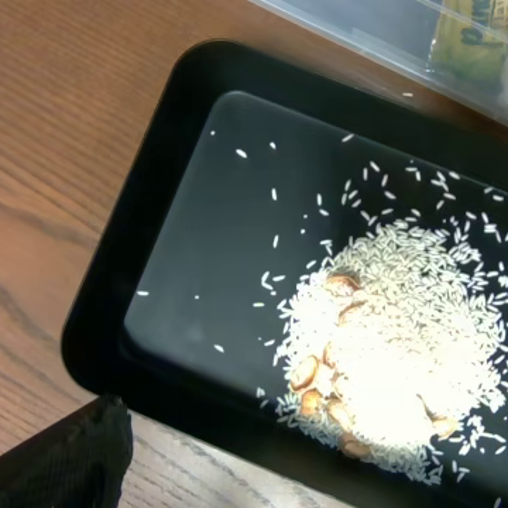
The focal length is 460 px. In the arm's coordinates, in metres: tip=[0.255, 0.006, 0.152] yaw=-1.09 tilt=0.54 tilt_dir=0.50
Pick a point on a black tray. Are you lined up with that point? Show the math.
Black tray: at (138, 339)
Spot straight below the gripper: (317, 339)
Gap right in the image ≈ -0.102 m
Gap up in the image ≈ -0.002 m
Image right, in the arm's axes = (cos(yaw), sin(yaw)) = (cos(-1.09), sin(-1.09)) = (0.462, -0.887)
Image up, in the arm's axes = (-sin(yaw), cos(yaw)) = (0.887, 0.462)
Move = gap right * image right + gap up * image up = -0.102 * (0.462, -0.887) + (-0.002) * (0.887, 0.462) = (-0.049, 0.090) m
Goal = tip + move = (0.255, 0.006) + (-0.049, 0.090) = (0.206, 0.096) m
Distance to move = sqrt((-0.049)^2 + 0.090^2) = 0.102 m
Lined up (within 0.02 m)? 0.102 >= 0.02, so no
